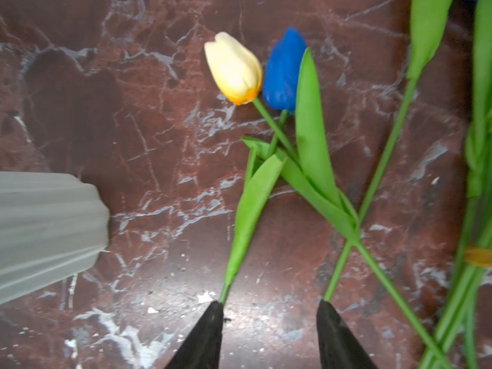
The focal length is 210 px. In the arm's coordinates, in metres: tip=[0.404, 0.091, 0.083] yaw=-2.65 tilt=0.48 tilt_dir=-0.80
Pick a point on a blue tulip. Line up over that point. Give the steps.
Blue tulip: at (284, 69)
Spot straight below the gripper: (278, 257)
Offset right in the image ~ 0.007 m
Offset up in the image ~ 0.122 m
Image right, in the arm's axes = (cos(yaw), sin(yaw)) = (cos(-2.65), sin(-2.65)) = (-0.882, -0.472)
Image up, in the arm's axes = (-sin(yaw), cos(yaw)) = (0.472, -0.882)
Move = offset right * image right + offset up * image up = 0.007 * (-0.882, -0.472) + 0.122 * (0.472, -0.882) = (0.051, -0.111) m
Target = tip + move = (0.404, 0.091) + (0.051, -0.111) = (0.455, -0.020) m
Length of the move = sqrt(0.051**2 + (-0.111)**2) = 0.122 m
Lined up already (within 0.02 m)? 0.122 >= 0.02, so no
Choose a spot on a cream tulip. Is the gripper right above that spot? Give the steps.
Cream tulip: at (234, 68)
Spot straight below the gripper: (278, 257)
Offset right in the image ~ -0.025 m
Offset up in the image ~ 0.125 m
Image right, in the arm's axes = (cos(yaw), sin(yaw)) = (cos(-2.65), sin(-2.65)) = (-0.882, -0.472)
Image up, in the arm's axes = (-sin(yaw), cos(yaw)) = (0.472, -0.882)
Move = offset right * image right + offset up * image up = -0.025 * (-0.882, -0.472) + 0.125 * (0.472, -0.882) = (0.081, -0.098) m
Target = tip + move = (0.404, 0.091) + (0.081, -0.098) = (0.485, -0.007) m
Length of the move = sqrt(0.081**2 + (-0.098)**2) = 0.127 m
Lined up (within 0.02 m)? 0.127 >= 0.02, so no
